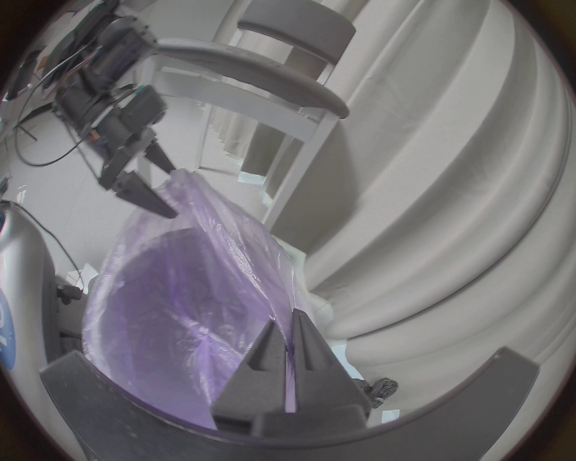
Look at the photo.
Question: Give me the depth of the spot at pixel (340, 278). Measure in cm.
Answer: about 38.2 cm

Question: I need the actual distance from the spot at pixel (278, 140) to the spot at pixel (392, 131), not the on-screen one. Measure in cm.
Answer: about 50.4 cm

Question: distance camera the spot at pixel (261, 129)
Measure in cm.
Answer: about 60.2 cm

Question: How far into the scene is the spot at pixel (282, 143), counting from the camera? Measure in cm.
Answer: about 64.7 cm

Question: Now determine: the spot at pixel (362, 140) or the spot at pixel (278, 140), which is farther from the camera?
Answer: the spot at pixel (278, 140)

